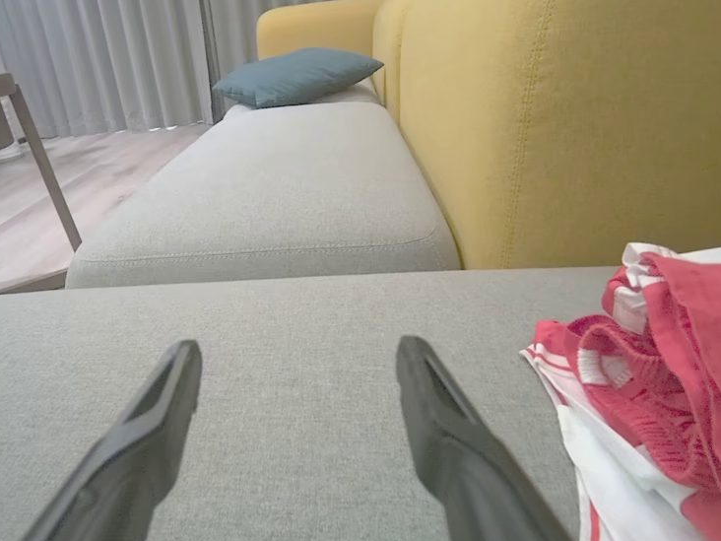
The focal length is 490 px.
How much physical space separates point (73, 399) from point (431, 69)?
2.861 ft

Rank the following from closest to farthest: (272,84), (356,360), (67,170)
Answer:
1. (356,360)
2. (272,84)
3. (67,170)

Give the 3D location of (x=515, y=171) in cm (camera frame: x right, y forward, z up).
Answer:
(16.5, 56.3, 10.5)

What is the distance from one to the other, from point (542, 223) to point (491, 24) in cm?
22.9

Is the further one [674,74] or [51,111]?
[51,111]

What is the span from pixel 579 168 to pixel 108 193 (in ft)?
7.031

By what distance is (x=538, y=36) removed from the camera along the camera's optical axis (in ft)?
1.671

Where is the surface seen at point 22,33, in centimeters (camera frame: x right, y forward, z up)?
(-247.0, 336.1, 175.9)

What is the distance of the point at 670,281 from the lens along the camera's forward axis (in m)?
0.233

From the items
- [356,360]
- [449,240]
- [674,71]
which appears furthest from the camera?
[449,240]

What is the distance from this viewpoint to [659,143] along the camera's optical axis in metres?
0.525

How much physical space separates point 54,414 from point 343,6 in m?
2.837

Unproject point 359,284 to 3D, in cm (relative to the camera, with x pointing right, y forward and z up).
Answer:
(-0.2, 45.1, -1.3)

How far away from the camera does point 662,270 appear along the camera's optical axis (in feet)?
0.802

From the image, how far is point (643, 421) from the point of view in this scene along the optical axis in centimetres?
23.0

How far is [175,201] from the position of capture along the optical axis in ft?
2.430

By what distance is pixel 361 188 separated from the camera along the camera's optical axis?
76.0cm

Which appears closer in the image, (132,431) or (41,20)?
(132,431)

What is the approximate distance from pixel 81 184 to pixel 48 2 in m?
1.947

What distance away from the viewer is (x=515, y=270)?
485 millimetres

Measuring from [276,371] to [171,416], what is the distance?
236 mm

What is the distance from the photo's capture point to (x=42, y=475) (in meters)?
0.238

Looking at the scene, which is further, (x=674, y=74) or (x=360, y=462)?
(x=674, y=74)
